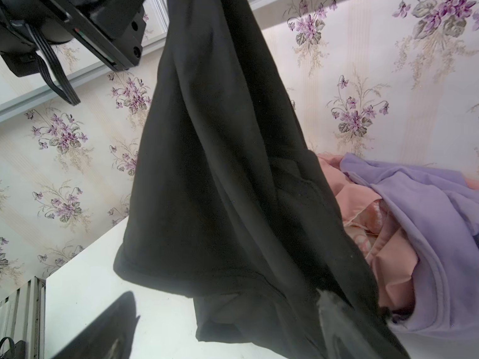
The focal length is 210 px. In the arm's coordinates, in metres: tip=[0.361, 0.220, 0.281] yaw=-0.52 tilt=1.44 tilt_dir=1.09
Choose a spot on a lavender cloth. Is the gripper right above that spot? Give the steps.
Lavender cloth: at (464, 225)
Going straight down, the gripper lands: below the image
Offset right in the image ≈ 0.248 m
Offset up in the image ≈ 0.130 m
Image right, in the arm's axes = (cos(yaw), sin(yaw)) = (cos(-0.52), sin(-0.52)) = (0.868, -0.497)
Image up, in the arm's axes = (-sin(yaw), cos(yaw)) = (0.497, 0.868)
Move = offset right * image right + offset up * image up = 0.248 * (0.868, -0.497) + 0.130 * (0.497, 0.868) = (0.280, -0.010) m
Target = tip + move = (0.361, 0.220) + (0.280, -0.010) = (0.641, 0.210) m
Length of the move = sqrt(0.280^2 + (-0.010)^2) = 0.280 m
Lined up (within 0.02 m)? 0.280 >= 0.02, so no
